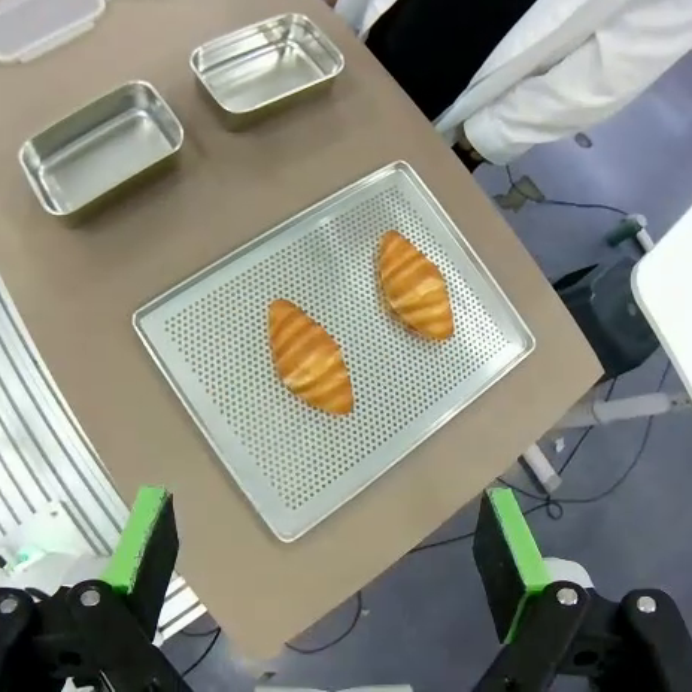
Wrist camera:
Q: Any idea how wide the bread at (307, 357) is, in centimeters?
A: 6.9 cm.
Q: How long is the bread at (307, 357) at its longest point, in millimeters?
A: 130 mm.
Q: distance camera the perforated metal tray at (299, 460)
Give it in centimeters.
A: 59.5 cm.
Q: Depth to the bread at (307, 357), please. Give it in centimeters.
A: 57.3 cm.
